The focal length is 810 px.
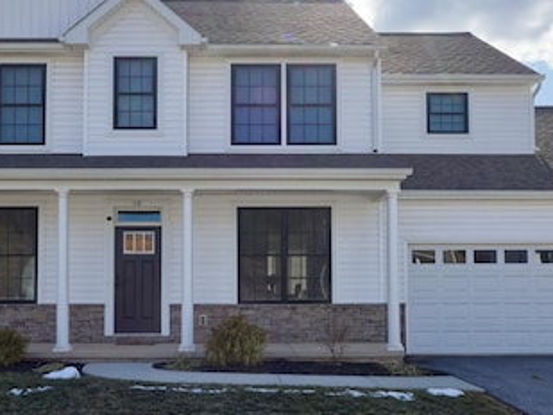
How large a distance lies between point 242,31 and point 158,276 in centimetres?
530

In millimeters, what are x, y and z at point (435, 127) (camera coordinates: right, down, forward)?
(3603, -1822, 18723)

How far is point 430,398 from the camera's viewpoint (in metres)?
11.0

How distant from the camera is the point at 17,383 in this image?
37.3ft

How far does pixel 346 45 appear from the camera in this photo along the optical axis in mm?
16217

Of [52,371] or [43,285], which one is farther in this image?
[43,285]

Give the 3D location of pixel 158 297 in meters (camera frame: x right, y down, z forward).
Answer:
(-2.30, 1.75, 15.75)

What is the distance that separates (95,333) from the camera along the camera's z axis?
50.9 feet

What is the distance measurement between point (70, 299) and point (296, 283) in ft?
14.3

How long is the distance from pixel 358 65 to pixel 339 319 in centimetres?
508

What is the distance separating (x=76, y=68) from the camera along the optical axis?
15.8m

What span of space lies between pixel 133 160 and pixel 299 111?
11.6 ft

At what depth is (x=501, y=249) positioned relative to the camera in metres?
17.0

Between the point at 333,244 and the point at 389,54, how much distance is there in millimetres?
5839

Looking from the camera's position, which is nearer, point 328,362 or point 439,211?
point 328,362

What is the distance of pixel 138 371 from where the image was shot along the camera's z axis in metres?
12.7

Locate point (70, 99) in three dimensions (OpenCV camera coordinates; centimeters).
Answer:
(-407, -214, 1577)

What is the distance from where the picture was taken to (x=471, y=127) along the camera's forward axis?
18.7 m

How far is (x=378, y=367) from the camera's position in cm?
1367

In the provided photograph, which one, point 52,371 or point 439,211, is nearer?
point 52,371

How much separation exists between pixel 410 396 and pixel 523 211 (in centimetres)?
704
